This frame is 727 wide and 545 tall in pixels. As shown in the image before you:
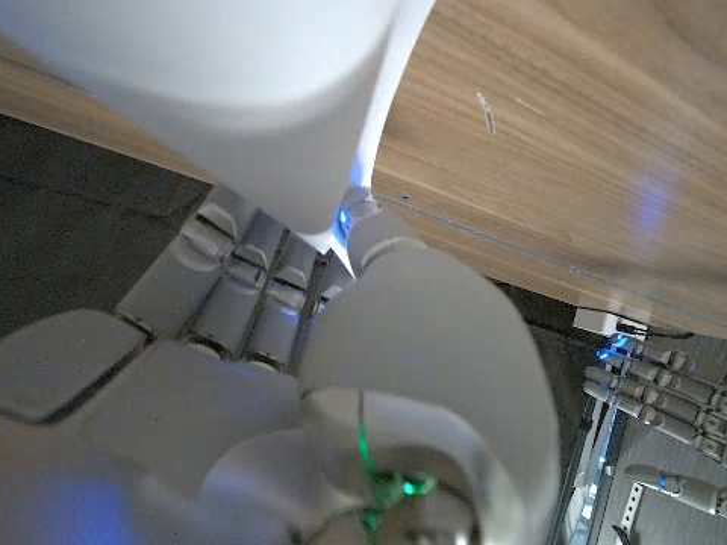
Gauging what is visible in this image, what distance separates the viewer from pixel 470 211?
35.7 centimetres

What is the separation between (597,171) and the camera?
224mm

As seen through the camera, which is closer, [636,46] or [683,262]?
[636,46]

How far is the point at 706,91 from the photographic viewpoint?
14.7 cm

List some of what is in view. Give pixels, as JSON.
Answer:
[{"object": "paper", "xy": [221, 76]}]

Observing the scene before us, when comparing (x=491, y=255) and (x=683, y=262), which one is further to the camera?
(x=491, y=255)

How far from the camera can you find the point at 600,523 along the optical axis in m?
1.701

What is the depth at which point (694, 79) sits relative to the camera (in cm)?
14.2

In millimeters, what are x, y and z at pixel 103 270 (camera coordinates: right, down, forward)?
(-494, -4, 578)

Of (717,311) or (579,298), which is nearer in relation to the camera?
(717,311)

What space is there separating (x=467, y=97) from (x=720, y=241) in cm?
24.3

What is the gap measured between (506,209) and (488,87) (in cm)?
17.7

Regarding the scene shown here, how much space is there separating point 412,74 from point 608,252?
313 millimetres

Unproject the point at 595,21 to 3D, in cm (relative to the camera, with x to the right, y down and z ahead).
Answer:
(7.7, -7.8, 12.6)

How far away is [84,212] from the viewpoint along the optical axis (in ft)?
1.813

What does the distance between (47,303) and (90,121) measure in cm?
38.7

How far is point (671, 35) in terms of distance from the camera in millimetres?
127

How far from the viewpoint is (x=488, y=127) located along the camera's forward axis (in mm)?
202
